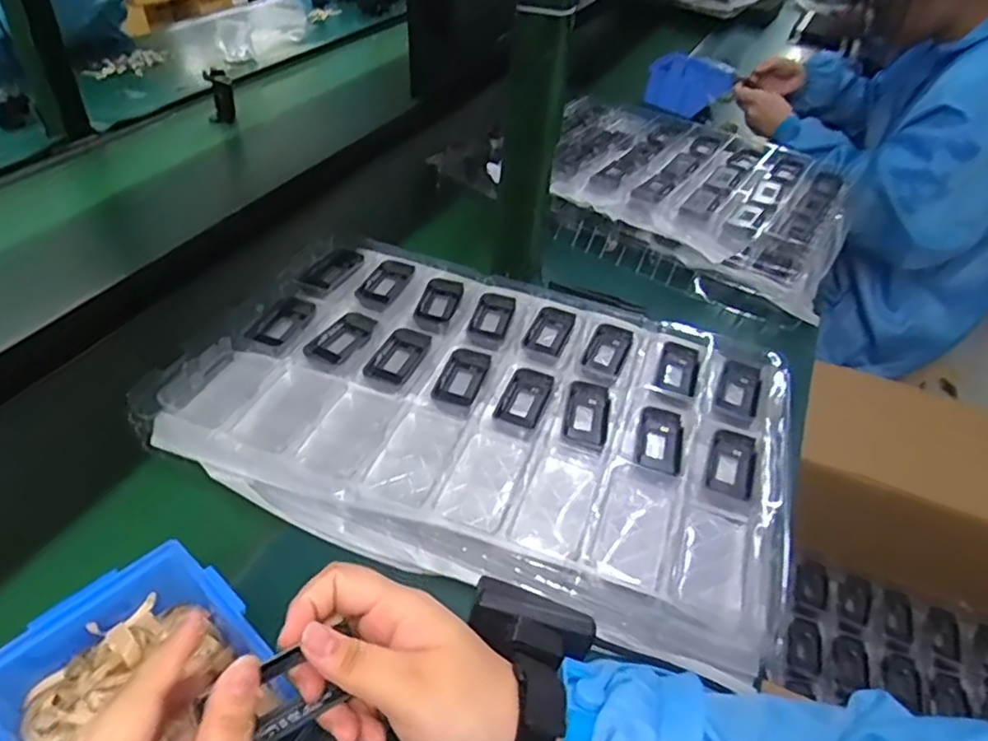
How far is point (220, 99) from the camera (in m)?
1.038
